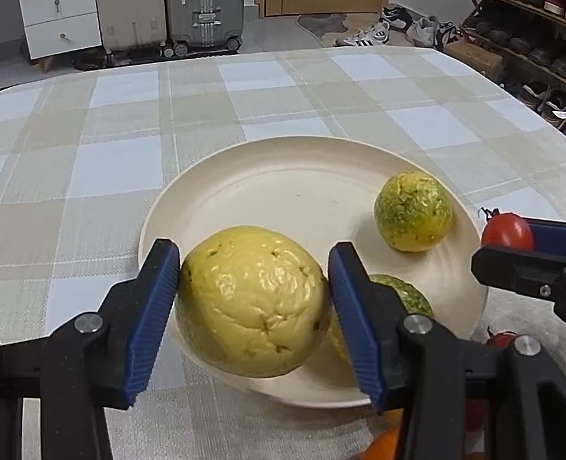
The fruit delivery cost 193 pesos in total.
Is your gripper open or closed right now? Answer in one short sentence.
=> My gripper is closed around a round yellow fruit, with its fingers held apart by it.
What depth does the camera see the spot at column 416, row 2 at? Use cm. Just the number.
=> 203
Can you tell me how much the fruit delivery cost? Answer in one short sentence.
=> The fruit delivery cost 193 pesos.
What distance is the cream plate seen at column 294, row 188 from the camera at? Use cm. Just the number.
=> 26
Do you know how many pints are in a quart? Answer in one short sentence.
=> There are two pints in a quart.
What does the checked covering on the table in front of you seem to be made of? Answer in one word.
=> Fabric
Find the distance between the yellow passion fruit seen at column 253, row 311 and the camera. Use cm. Just the number.
=> 10
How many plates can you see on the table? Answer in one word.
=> One
